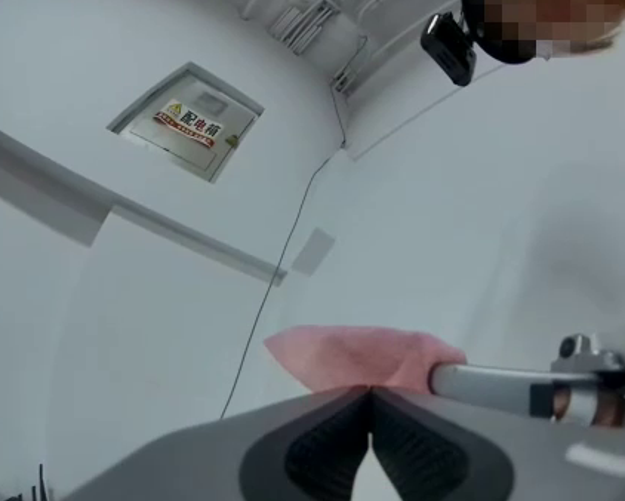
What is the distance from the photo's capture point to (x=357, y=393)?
0.091 metres

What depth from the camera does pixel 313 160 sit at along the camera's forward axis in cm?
116.6

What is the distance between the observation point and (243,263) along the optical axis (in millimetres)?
857

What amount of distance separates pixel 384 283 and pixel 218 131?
37.52 inches

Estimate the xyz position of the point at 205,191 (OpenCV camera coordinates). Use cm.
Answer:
(-39.3, -21.4, 80.4)

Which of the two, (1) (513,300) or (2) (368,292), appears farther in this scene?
(2) (368,292)

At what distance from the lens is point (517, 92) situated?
1.508 feet

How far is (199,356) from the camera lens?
66.9cm

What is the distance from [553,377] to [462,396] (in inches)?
2.20

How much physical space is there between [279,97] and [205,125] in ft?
1.611

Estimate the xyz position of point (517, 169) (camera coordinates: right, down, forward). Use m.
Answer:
(0.477, -0.214, 0.389)

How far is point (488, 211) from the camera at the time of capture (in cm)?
41.8

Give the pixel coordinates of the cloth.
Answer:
(351,354)

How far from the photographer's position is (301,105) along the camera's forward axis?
49.84 inches

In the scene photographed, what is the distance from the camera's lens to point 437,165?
0.623 m

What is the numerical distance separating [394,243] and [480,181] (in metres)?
0.295

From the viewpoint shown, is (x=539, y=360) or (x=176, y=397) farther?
(x=176, y=397)

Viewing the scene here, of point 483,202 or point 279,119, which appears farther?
point 279,119
